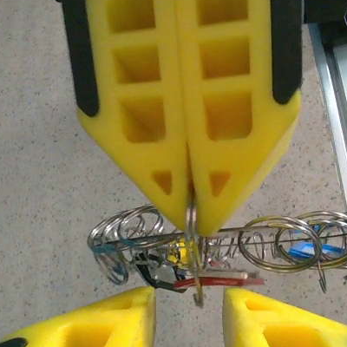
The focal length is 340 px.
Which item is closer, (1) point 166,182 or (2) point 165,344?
(1) point 166,182

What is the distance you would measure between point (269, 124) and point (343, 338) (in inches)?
1.74

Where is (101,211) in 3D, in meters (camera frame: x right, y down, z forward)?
(-0.081, 0.043, 0.383)

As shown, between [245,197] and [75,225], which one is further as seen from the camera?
[75,225]

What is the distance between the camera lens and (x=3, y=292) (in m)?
0.396

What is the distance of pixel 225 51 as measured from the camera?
0.237 ft

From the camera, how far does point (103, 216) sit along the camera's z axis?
0.381 m

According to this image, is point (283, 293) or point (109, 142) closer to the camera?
point (109, 142)

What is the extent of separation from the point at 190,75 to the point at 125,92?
0.048ft

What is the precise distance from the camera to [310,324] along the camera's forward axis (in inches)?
2.67

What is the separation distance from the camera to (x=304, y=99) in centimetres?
34.1

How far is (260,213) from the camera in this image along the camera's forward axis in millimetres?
322

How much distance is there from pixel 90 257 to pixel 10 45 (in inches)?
14.31

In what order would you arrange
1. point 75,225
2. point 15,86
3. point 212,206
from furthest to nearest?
point 15,86 → point 75,225 → point 212,206

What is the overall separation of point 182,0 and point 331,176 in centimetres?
28.4

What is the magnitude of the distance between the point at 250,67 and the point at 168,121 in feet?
0.068

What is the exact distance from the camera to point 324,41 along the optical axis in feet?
1.142

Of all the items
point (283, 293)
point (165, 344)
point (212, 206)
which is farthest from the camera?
point (165, 344)

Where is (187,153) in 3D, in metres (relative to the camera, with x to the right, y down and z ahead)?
(0.003, -0.005, 0.076)

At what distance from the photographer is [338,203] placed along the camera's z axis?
0.300 metres

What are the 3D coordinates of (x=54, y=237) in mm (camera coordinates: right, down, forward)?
(-139, 74, 395)

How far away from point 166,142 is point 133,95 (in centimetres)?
1.3

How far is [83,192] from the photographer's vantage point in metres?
0.399
